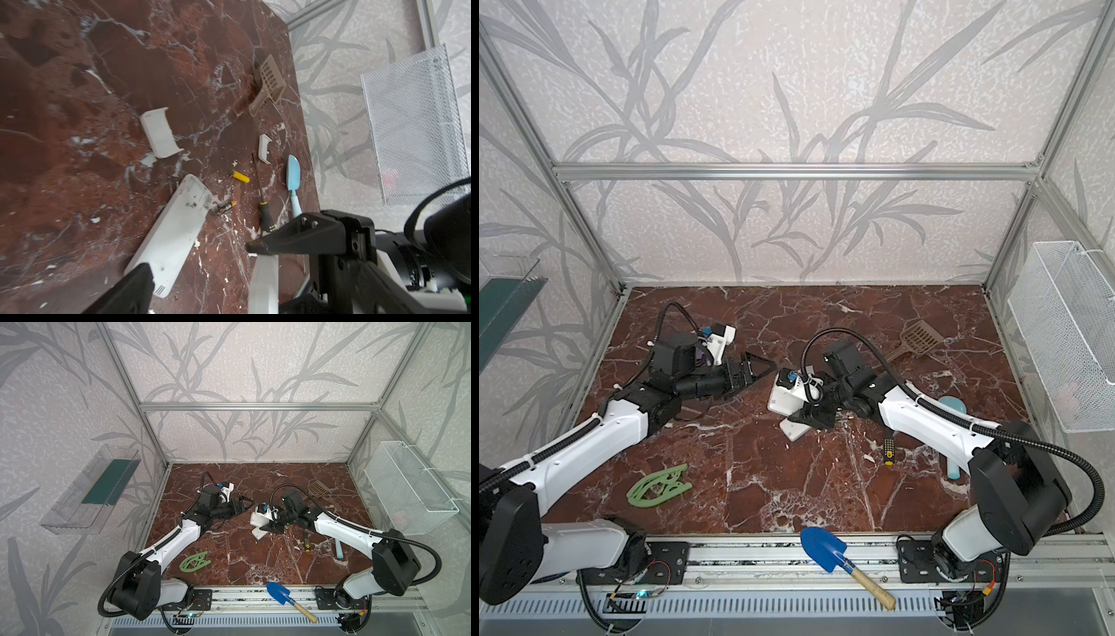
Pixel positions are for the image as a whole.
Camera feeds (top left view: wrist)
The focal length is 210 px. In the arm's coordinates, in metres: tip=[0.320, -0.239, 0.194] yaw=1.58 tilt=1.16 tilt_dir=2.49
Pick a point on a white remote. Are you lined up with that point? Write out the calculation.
White remote: pixel (172, 231)
Spot straight below the gripper: (92, 256)
Offset right in the image: about 0.068 m
Offset up in the image: about 0.021 m
Image right, in the arm's axes = (cos(yaw), sin(yaw)) = (cos(1.58), sin(1.58)) = (-0.009, 1.000)
Image up, in the arm's axes = (-sin(yaw), cos(yaw)) = (-1.000, -0.009)
Move = offset right * image right + offset up * image up = 0.068 * (-0.009, 1.000) + 0.021 * (-1.000, -0.009) = (-0.022, 0.068) m
Goal = tip + move = (0.320, -0.239) + (-0.022, 0.068) = (0.298, -0.171) m
Distance to move = sqrt((-0.022)^2 + 0.068^2) = 0.071 m
Lined up (within 0.02 m)? 0.071 >= 0.02, so no
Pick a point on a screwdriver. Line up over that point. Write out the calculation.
Screwdriver: pixel (263, 216)
Spot straight below the gripper: (92, 256)
Offset right in the image: about 0.270 m
Offset up in the image: about 0.051 m
Image right, in the arm's axes = (cos(yaw), sin(yaw)) = (cos(1.58), sin(1.58)) = (-0.009, 1.000)
Image up, in the arm's axes = (-sin(yaw), cos(yaw)) = (-1.000, -0.009)
Move = offset right * image right + offset up * image up = 0.270 * (-0.009, 1.000) + 0.051 * (-1.000, -0.009) = (-0.053, 0.270) m
Goal = tip + move = (0.320, -0.239) + (-0.053, 0.270) = (0.267, 0.031) m
Distance to move = sqrt((-0.053)^2 + 0.270^2) = 0.275 m
Already lined up (within 0.02 m)? 0.275 >= 0.02, so no
